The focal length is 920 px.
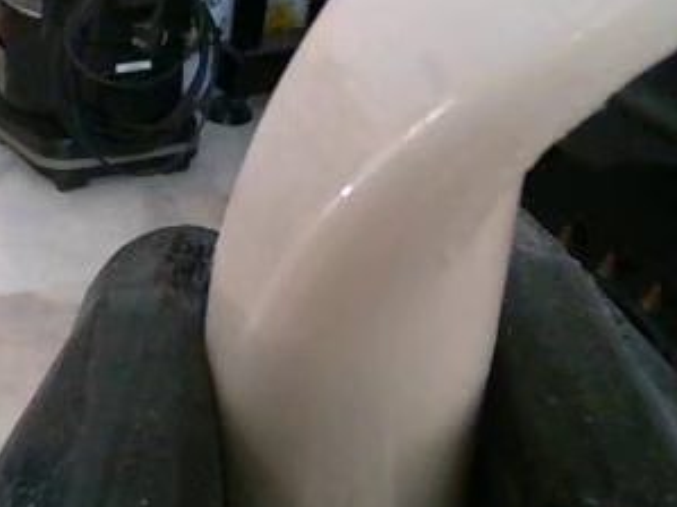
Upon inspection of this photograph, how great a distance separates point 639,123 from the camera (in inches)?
34.49

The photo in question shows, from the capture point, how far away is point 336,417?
0.064 m

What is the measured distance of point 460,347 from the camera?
65 mm

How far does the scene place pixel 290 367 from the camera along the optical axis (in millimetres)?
63

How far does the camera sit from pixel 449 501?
0.072 m

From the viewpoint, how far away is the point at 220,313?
66 millimetres
